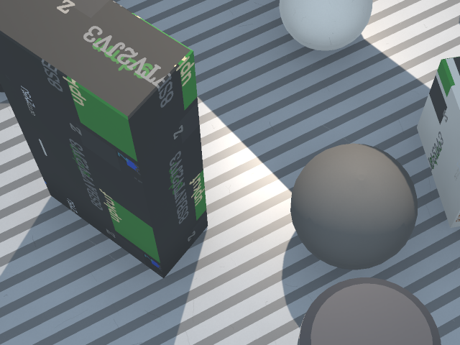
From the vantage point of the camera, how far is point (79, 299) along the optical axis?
0.463 meters

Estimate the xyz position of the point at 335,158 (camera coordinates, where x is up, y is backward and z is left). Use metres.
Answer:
(0.007, -0.432, -0.054)

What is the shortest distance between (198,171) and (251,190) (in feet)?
0.271

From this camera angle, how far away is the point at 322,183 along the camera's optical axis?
426mm

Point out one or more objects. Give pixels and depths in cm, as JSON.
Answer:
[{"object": "box", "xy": [109, 121], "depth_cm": 33.3}]

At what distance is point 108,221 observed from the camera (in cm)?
45.2

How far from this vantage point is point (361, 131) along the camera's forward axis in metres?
0.511

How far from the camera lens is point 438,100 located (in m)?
0.464

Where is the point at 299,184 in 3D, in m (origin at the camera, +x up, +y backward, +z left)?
(-0.006, -0.441, -0.036)

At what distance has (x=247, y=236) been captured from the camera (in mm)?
480

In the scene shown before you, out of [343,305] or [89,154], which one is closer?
[343,305]

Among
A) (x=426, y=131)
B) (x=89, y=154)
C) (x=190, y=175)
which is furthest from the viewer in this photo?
(x=426, y=131)

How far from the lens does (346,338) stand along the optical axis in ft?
1.032

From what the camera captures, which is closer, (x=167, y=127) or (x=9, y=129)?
(x=167, y=127)

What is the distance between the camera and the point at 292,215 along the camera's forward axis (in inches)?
17.52

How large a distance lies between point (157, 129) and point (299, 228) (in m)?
0.123

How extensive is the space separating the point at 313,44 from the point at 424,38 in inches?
3.14

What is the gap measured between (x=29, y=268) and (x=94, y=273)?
3.6cm
